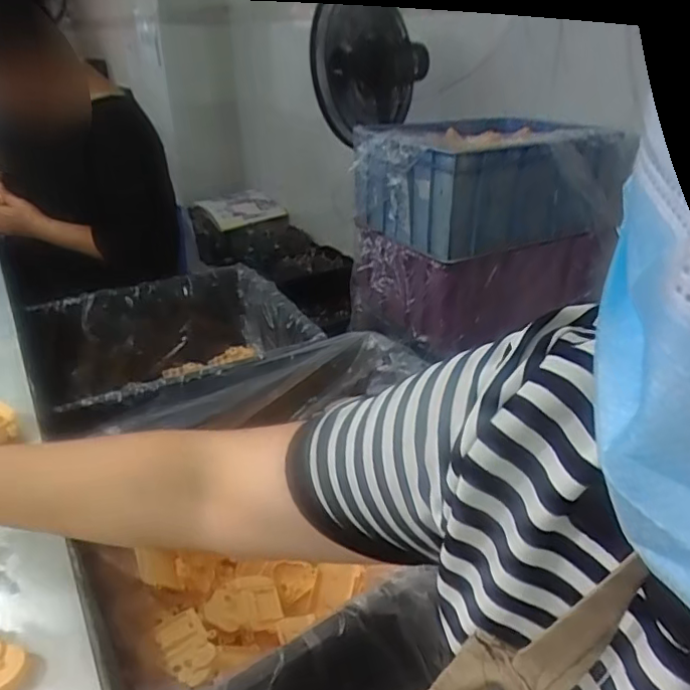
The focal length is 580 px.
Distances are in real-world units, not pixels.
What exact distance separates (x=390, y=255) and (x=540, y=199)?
1.237 ft

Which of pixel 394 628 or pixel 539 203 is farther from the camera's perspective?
pixel 539 203

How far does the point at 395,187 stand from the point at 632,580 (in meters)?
1.23

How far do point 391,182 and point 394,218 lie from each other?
0.10 m

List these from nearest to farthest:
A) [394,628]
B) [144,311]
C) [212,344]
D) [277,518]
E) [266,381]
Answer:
[277,518] < [394,628] < [266,381] < [144,311] < [212,344]

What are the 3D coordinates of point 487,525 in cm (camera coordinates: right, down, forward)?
(6.0, 7.6, 24.5)

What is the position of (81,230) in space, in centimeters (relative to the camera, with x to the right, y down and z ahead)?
(-52.6, -22.8, 116.6)

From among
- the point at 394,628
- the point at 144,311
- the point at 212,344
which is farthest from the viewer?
the point at 212,344

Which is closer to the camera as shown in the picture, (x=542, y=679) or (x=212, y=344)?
(x=542, y=679)

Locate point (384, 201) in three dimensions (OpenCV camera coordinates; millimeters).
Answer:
(97, -349, 1420)

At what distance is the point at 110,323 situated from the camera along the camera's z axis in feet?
3.81

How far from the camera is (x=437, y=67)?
190.1 cm

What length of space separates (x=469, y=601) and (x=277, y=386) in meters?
0.63

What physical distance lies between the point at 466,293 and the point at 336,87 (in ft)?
3.19

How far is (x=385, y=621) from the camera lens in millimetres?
520

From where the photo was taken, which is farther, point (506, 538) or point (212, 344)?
point (212, 344)

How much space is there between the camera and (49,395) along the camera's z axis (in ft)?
3.81

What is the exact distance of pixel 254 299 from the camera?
3.673 ft

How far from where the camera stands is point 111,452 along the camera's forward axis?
393 mm

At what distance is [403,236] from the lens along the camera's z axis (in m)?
1.42

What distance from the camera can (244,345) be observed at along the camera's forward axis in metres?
1.37

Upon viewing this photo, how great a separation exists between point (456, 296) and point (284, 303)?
1.460ft

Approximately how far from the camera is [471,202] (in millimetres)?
1287
